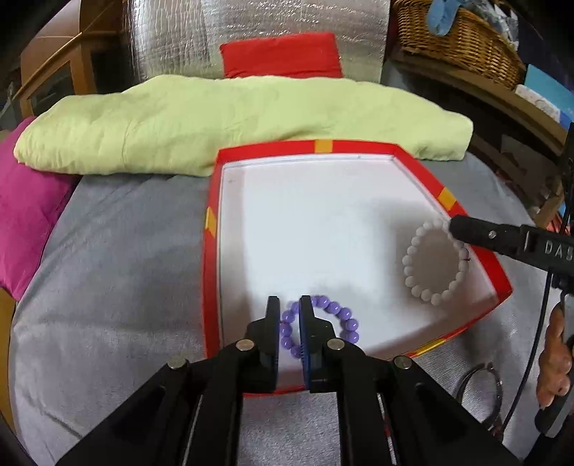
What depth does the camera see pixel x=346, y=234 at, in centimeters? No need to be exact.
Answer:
Depth: 20cm.
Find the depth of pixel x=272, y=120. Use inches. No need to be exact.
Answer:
10in.
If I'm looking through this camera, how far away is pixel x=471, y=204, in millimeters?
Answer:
That's 255mm.
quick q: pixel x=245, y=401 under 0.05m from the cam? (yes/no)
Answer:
No
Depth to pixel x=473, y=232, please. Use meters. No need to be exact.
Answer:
Its depth is about 0.11m.
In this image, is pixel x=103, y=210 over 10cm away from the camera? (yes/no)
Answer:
Yes
